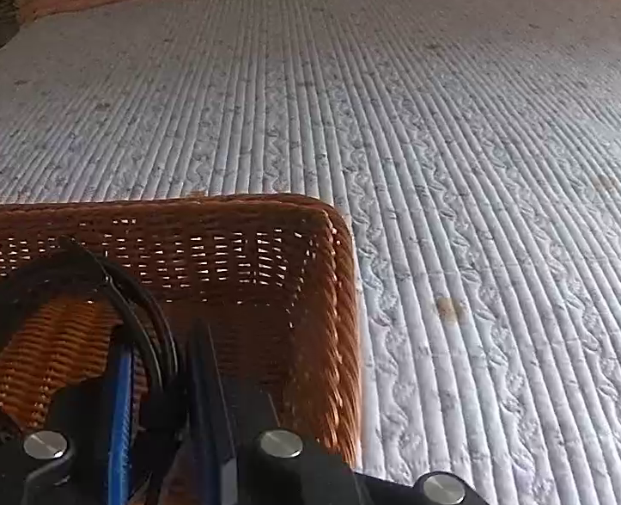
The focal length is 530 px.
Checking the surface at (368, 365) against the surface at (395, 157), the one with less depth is the surface at (368, 365).
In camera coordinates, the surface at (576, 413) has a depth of 25.5 centimeters.
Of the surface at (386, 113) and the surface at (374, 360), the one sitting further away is the surface at (386, 113).
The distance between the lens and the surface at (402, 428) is 25.5 centimeters.
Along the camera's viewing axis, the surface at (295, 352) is 27.0 centimeters out.
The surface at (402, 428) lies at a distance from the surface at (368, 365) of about 4.2 centimeters.
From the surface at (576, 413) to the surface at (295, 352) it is 16.2 centimeters.
